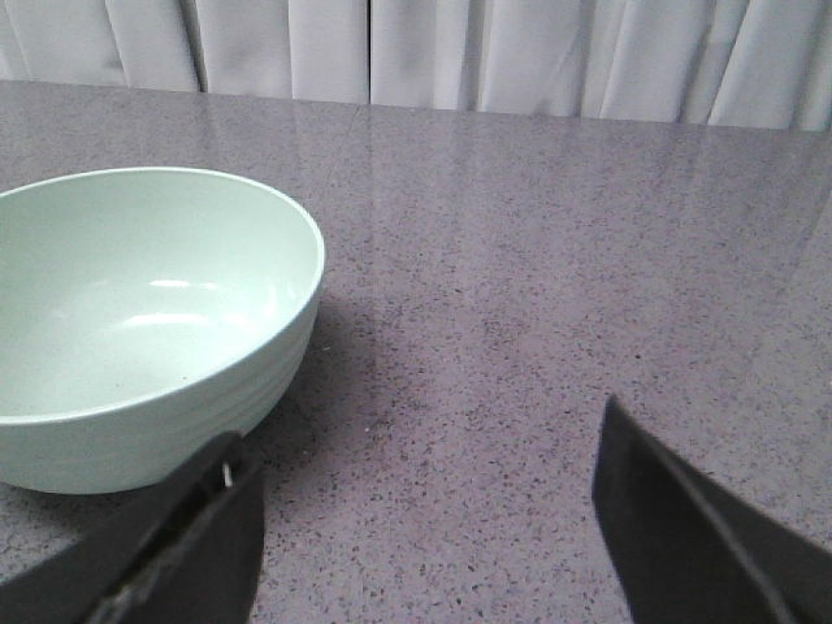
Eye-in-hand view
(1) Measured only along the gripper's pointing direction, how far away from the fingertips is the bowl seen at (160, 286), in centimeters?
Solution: 27.4 centimeters in the pointing direction.
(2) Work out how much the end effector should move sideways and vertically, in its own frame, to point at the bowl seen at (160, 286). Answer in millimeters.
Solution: The gripper should go 160 millimeters to the left and 62 millimeters down.
